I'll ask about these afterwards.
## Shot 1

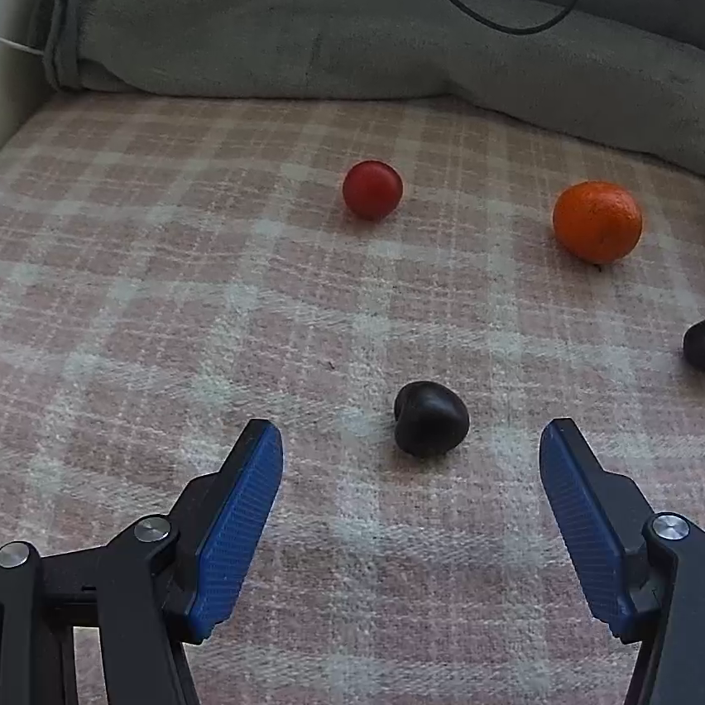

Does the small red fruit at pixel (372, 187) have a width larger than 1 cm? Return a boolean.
true
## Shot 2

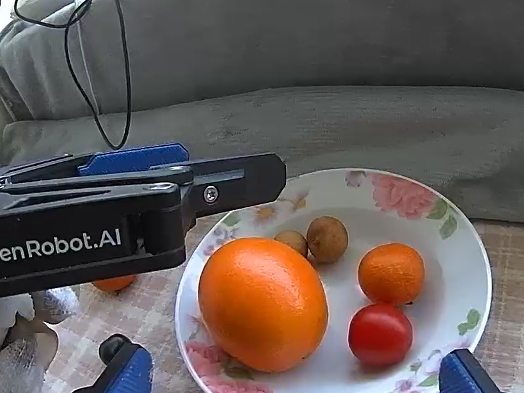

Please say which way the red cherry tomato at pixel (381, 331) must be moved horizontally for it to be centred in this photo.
left
